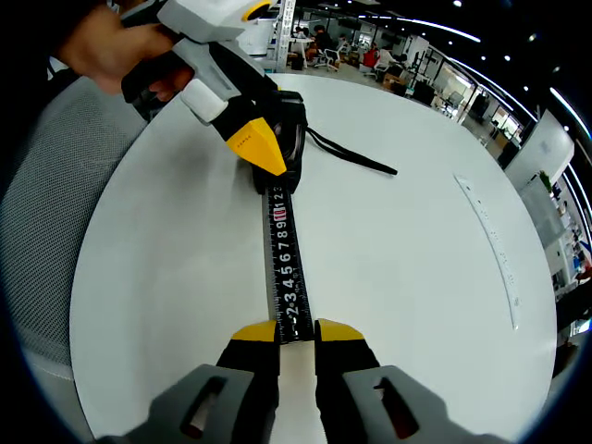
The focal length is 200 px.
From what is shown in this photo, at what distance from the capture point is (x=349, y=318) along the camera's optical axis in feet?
0.433

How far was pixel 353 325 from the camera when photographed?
12.9 cm

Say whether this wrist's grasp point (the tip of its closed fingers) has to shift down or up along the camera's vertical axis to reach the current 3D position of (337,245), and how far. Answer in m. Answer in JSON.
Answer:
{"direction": "up", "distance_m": 0.048}

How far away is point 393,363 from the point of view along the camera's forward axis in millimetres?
114

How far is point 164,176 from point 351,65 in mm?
5875

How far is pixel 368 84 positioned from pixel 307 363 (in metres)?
4.322

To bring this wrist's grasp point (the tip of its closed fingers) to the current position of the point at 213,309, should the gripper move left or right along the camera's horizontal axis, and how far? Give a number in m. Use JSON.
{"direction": "left", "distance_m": 0.066}

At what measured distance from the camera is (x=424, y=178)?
24.0 centimetres

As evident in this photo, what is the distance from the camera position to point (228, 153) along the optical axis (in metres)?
0.211

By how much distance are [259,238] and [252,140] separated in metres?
0.078

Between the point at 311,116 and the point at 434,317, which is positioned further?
the point at 311,116

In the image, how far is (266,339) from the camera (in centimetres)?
8.2

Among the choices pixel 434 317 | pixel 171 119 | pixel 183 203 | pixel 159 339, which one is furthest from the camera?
pixel 171 119

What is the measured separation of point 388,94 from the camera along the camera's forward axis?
1.585 ft

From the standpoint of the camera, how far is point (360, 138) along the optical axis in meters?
0.266

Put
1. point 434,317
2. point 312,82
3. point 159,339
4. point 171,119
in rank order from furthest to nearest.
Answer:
point 312,82 → point 171,119 → point 434,317 → point 159,339

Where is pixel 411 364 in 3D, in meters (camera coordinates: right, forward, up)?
(0.093, 0.112, -0.112)

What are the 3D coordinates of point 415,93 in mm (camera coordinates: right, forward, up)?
(2698, 3104, 3125)

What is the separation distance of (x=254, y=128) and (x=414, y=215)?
0.189 m

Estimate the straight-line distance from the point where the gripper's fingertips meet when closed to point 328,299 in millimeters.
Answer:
24

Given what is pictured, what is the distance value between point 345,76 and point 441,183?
418.3cm

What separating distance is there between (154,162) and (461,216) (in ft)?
1.420

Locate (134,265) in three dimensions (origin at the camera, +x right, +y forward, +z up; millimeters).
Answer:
(-147, 126, -33)

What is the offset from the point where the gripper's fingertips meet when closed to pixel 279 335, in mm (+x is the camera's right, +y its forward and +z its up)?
(-16, -19, -3)

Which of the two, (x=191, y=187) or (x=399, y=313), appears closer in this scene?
(x=399, y=313)

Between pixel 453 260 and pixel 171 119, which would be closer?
pixel 453 260

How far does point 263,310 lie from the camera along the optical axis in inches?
5.05
